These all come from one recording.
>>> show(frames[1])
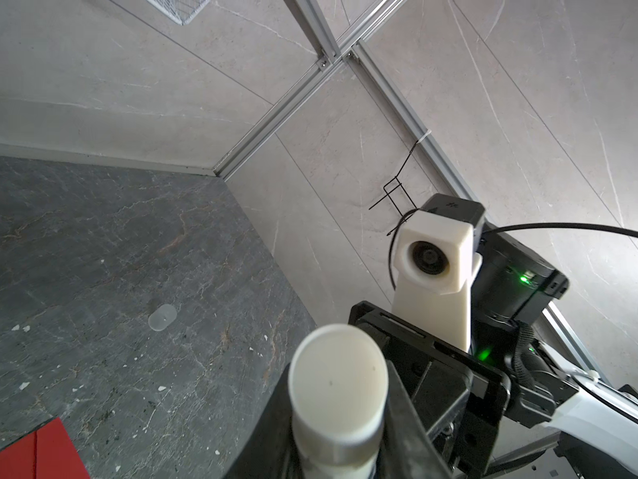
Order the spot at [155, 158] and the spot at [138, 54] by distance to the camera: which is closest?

The spot at [138, 54]

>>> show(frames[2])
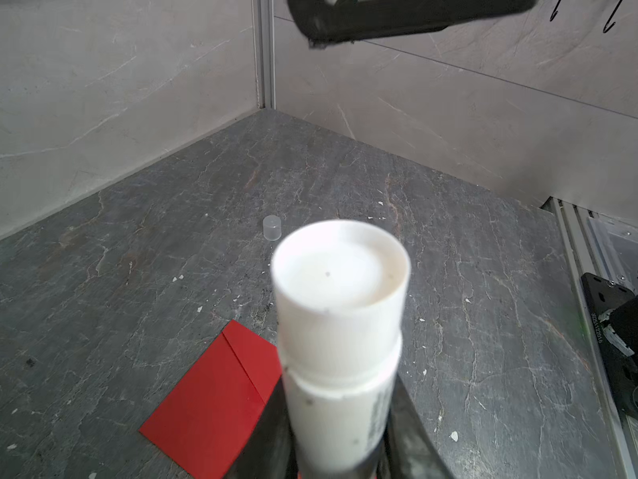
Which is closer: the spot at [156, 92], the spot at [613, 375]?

The spot at [613, 375]

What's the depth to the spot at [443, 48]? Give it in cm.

48.8 centimetres

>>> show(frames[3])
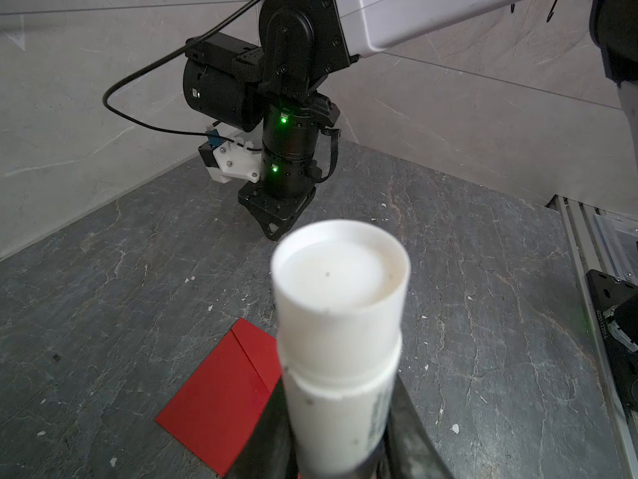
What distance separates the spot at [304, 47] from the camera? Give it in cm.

18.9 centimetres

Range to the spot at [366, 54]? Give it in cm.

19.5 centimetres

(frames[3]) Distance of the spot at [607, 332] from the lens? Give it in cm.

32.3 centimetres

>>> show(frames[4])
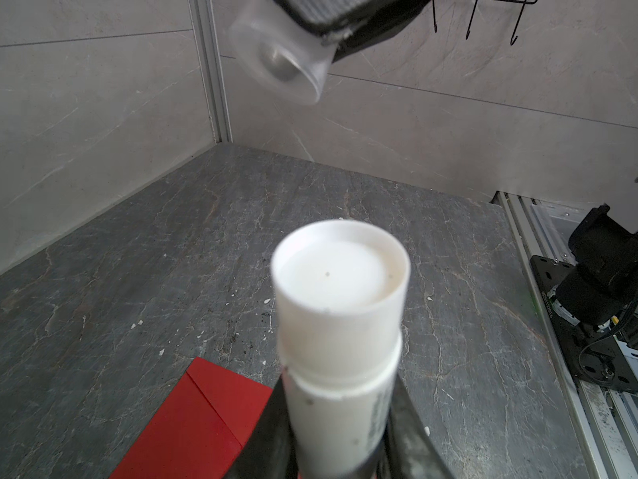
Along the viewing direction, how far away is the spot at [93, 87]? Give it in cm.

45.5 centimetres

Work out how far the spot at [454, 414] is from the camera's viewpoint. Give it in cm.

27.3 centimetres

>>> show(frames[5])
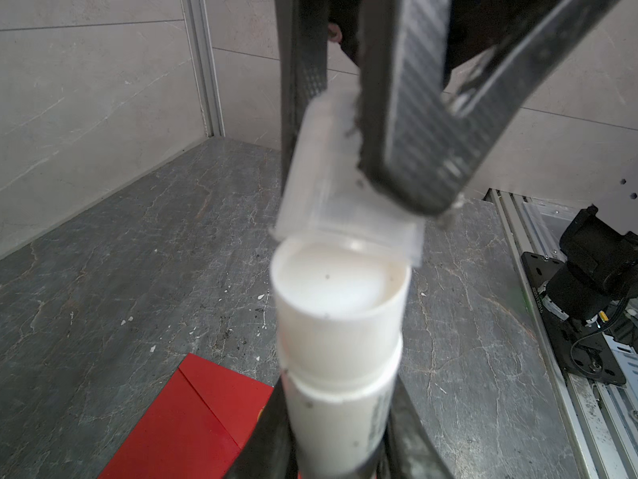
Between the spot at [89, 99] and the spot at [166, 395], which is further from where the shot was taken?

The spot at [89, 99]

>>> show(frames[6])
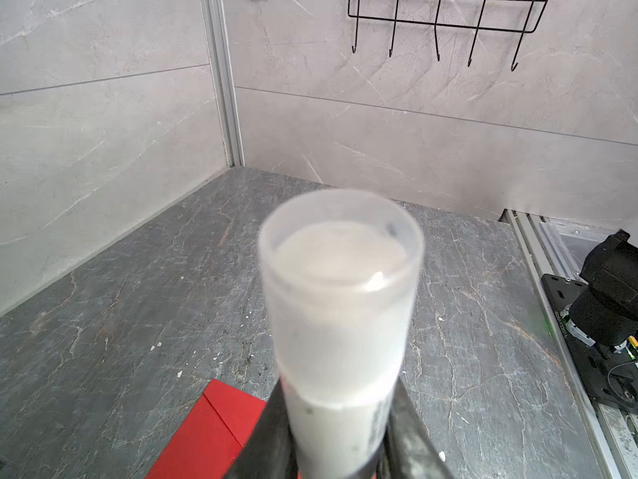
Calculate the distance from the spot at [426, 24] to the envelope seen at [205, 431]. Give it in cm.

67.0 centimetres

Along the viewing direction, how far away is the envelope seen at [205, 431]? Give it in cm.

28.1 centimetres

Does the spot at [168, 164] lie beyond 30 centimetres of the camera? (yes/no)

Yes

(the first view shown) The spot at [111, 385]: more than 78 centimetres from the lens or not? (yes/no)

No

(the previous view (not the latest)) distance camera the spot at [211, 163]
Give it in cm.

60.3 centimetres

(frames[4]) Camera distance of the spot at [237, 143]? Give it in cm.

77.3 centimetres

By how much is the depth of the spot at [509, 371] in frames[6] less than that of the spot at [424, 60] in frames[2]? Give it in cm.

19.5 centimetres

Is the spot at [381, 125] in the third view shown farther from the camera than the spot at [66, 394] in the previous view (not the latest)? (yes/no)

Yes

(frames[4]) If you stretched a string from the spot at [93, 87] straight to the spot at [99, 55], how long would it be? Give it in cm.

5.0 centimetres

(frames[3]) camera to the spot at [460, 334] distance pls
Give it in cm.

32.3 centimetres

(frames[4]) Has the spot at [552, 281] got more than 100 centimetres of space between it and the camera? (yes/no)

No

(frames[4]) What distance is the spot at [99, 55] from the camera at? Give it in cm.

45.0 centimetres

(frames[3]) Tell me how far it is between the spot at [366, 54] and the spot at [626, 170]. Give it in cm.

61.2 centimetres

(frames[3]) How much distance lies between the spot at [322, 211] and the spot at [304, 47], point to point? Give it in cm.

28.8 centimetres

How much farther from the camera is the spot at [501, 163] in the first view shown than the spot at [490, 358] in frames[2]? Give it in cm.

26.7 centimetres

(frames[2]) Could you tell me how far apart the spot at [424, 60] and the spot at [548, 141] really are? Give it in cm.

29.0 centimetres

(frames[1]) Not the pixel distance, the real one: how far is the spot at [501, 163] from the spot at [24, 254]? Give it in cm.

80.2 centimetres

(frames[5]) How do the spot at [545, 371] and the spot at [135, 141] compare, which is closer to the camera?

The spot at [545, 371]

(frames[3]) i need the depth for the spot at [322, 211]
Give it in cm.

46.4 centimetres

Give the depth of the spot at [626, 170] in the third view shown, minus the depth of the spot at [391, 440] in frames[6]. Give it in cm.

38.9 centimetres

